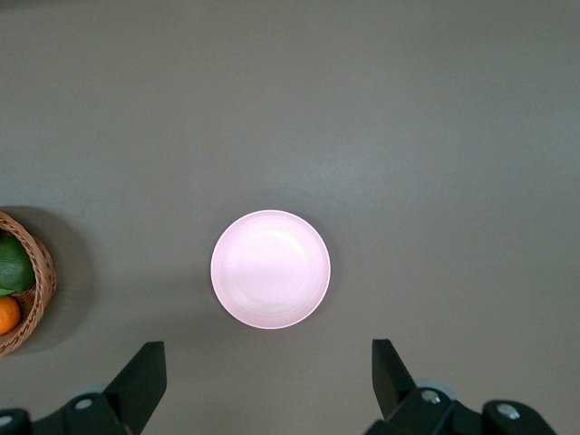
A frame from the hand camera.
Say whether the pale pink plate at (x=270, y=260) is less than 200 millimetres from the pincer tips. Nope
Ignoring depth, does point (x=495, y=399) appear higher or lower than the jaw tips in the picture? Lower
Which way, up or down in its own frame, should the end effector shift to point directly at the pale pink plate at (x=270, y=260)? Down
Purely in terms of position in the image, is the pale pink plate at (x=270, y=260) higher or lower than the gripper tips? Higher
